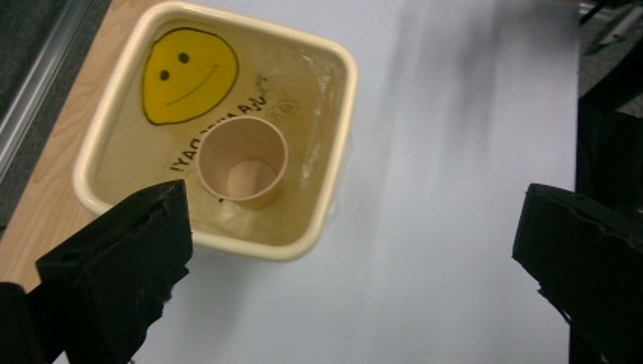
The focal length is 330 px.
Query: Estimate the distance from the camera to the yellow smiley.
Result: approximately 263 millimeters
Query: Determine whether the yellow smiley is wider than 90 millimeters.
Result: no
